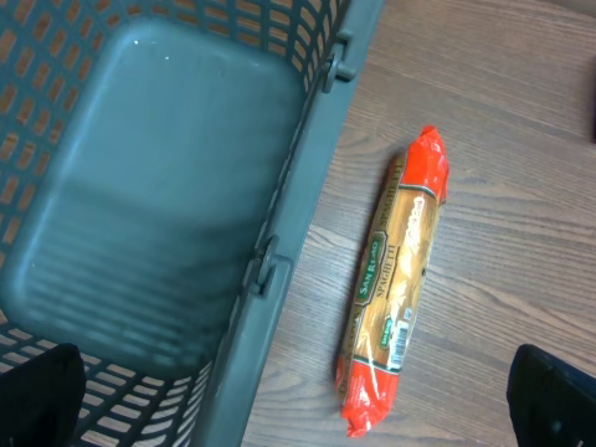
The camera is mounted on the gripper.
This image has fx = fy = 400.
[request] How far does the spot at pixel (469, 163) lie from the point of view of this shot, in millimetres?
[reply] 475 millimetres.
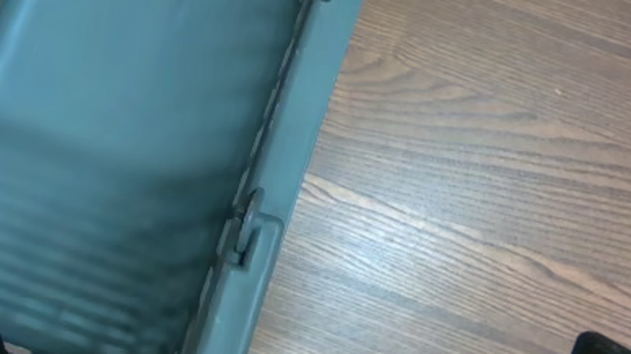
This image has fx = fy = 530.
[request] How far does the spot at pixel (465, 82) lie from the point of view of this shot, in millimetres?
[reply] 480 millimetres.
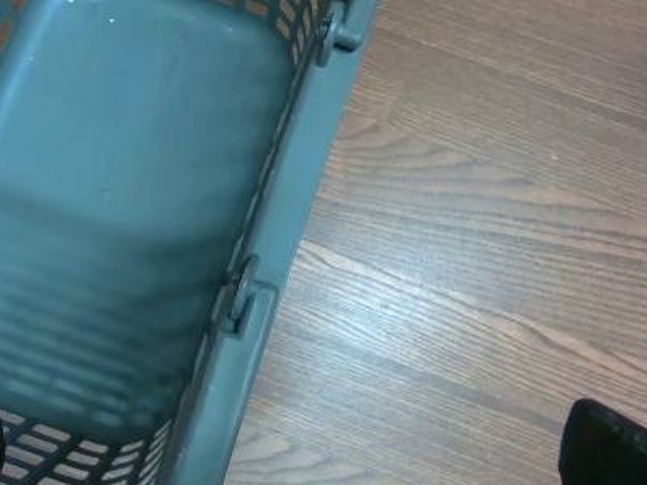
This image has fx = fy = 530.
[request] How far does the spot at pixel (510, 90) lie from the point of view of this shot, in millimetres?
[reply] 497 millimetres.
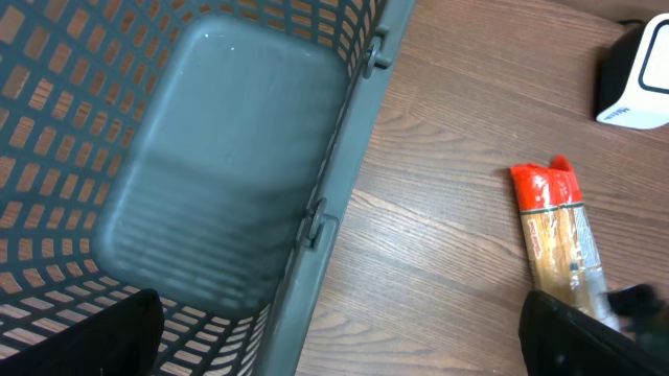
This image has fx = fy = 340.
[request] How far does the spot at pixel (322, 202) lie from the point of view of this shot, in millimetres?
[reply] 171 millimetres.
